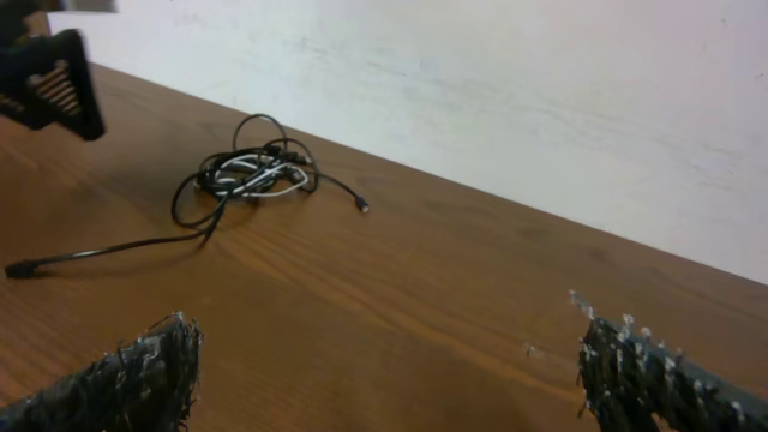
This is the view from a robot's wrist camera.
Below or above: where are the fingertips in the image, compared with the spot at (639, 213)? Below.
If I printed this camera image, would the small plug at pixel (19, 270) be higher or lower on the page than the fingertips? Higher.
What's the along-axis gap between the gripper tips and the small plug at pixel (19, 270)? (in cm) ~18.9 centimetres.
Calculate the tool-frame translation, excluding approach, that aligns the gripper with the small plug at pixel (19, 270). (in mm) 291 millimetres to the left / 99 millimetres down.
